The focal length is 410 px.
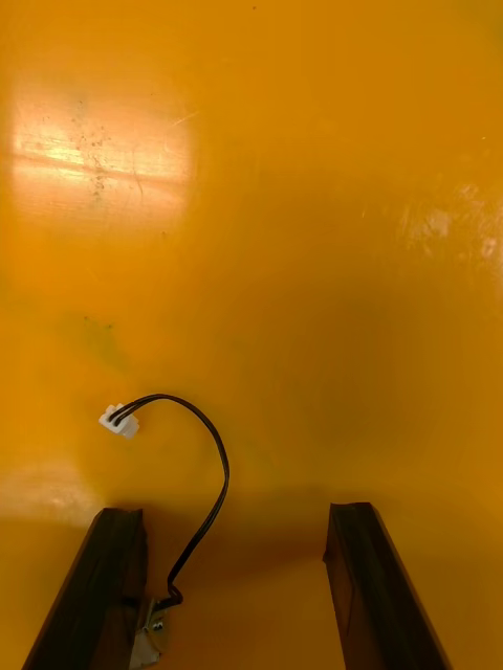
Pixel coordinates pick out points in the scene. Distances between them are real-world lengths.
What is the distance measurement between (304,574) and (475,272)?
3.39 inches

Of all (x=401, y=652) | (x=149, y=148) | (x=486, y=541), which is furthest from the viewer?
(x=486, y=541)

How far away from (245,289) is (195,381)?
2.4cm

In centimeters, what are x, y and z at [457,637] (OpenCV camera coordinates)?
(6.0, 8.7, 11.3)

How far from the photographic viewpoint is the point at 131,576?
0.276 ft

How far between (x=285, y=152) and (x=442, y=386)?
0.216 ft

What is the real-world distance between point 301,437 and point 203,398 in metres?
0.03

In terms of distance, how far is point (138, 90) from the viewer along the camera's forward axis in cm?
8.2

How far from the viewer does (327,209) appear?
0.09m

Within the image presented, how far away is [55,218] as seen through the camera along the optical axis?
0.09 metres

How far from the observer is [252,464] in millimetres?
99

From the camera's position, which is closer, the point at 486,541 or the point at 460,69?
the point at 460,69

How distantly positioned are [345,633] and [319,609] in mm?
27

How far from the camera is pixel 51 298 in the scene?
8.9 centimetres

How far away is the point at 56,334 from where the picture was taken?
90mm

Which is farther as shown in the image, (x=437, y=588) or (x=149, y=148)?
(x=437, y=588)

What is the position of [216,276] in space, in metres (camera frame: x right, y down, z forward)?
(-0.005, -0.011, 0.090)

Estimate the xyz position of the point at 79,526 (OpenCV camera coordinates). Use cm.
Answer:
(-3.9, 4.9, 9.9)

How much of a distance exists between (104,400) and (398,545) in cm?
8.4

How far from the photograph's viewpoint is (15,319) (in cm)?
8.9

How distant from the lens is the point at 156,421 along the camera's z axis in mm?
95

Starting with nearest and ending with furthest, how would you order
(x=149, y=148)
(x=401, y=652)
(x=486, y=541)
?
(x=401, y=652), (x=149, y=148), (x=486, y=541)

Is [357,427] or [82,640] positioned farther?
[357,427]
